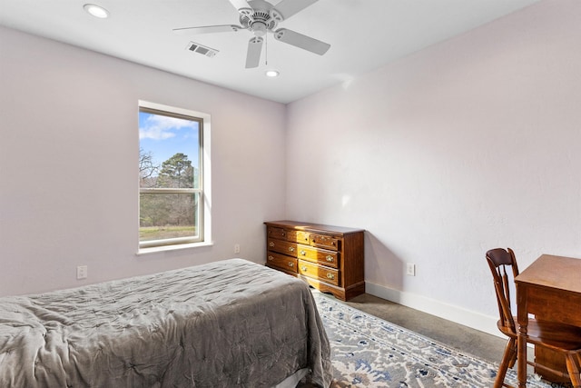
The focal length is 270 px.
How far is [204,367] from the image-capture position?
50.9 inches

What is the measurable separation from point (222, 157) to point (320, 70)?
170 centimetres

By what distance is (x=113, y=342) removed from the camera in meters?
1.14

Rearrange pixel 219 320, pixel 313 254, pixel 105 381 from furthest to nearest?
pixel 313 254, pixel 219 320, pixel 105 381

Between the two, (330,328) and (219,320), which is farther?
(330,328)

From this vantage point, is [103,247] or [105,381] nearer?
[105,381]

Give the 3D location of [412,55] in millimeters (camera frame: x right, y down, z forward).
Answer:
(1290, -1458, 2887)

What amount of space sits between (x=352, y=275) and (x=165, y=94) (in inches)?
122

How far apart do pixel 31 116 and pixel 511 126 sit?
13.8ft

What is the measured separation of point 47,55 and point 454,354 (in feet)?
14.2

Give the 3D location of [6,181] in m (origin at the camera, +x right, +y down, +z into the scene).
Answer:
(-2.48, -0.11, 2.39)

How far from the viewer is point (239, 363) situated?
141cm

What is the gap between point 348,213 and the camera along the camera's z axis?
3539 mm

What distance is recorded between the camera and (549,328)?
59.3 inches

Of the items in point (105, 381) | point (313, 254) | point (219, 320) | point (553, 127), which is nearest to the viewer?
point (105, 381)

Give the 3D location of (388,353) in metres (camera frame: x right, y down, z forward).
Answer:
(0.75, 1.21, 2.07)

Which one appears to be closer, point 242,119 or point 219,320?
point 219,320

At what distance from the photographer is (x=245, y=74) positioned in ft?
10.9

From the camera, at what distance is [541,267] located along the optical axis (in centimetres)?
166

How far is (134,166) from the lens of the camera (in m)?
3.08

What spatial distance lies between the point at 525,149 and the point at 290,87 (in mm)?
2687

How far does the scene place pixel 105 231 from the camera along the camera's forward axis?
113 inches

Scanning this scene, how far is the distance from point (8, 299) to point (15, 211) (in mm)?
1300
